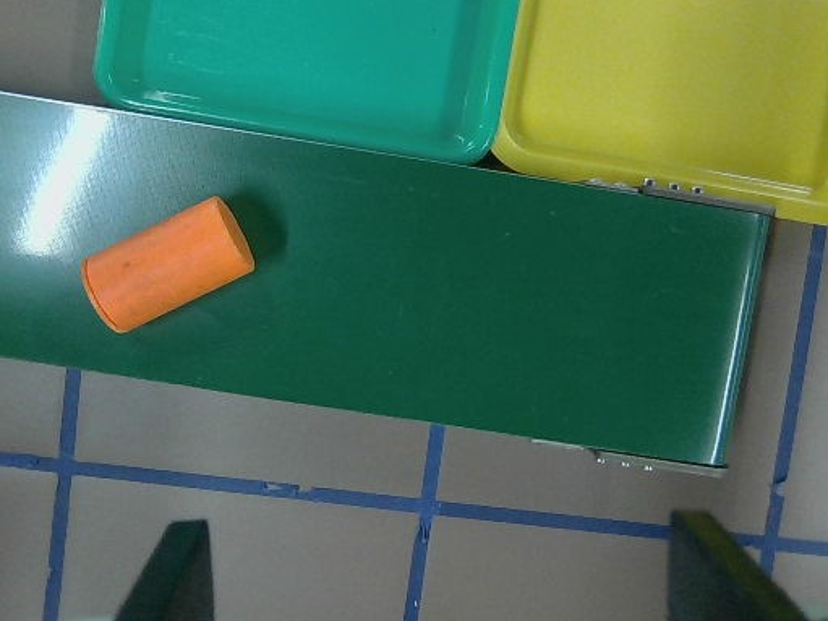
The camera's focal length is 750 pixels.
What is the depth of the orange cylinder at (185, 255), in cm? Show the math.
True span: about 8.8 cm
Endpoints: (93, 302), (241, 228)
Span in the image = sqrt((241 - 93)^2 + (302 - 228)^2) = 165 px
Distance = focal length * true span / span in the image = 750 * 8.8 / 165 = 40.0 cm
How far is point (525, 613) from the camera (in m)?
0.517
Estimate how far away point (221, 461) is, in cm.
50.6
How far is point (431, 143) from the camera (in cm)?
47.3
